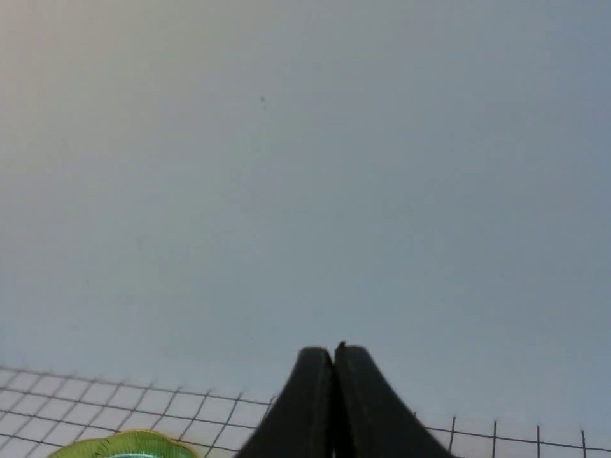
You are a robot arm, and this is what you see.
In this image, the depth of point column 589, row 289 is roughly 51.7 centimetres.
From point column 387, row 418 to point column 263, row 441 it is 1.8 centimetres.
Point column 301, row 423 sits 8.6 centimetres from the camera.
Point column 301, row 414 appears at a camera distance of 8.9 centimetres.
